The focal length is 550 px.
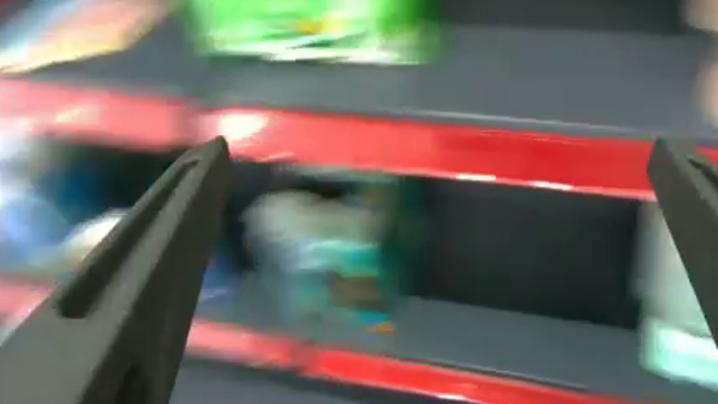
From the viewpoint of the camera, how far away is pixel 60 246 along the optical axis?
78.4 centimetres

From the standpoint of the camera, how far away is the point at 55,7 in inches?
21.83

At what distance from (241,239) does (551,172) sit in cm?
54.2

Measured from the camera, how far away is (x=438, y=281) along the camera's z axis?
756 mm

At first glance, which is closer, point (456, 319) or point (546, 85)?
point (546, 85)

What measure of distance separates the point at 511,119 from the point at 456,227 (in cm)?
42.8

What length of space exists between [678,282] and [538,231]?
200 millimetres

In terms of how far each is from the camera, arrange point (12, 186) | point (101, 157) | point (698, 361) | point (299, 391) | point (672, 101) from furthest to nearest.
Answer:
point (299, 391) → point (101, 157) → point (12, 186) → point (698, 361) → point (672, 101)

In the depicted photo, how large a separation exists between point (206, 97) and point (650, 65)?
1.149 ft

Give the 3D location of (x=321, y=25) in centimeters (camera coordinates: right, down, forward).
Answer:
(-2.8, -13.7, 42.2)

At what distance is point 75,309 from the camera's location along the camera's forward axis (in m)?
0.09

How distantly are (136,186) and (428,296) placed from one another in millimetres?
493

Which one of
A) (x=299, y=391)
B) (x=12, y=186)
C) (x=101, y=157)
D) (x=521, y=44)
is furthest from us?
(x=299, y=391)

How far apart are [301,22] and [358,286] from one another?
32.8 centimetres

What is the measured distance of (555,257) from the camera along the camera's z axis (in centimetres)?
75.1

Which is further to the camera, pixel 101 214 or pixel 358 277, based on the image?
pixel 101 214

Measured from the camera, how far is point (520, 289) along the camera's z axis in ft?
2.41

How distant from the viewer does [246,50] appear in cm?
46.3

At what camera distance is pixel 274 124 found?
0.43 metres

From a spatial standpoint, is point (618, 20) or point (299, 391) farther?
point (299, 391)

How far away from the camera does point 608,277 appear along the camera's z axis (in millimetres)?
725

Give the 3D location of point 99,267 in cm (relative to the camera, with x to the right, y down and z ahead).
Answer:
(-4.1, 1.0, 9.1)

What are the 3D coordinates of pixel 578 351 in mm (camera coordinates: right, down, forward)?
(275, 187, 672)
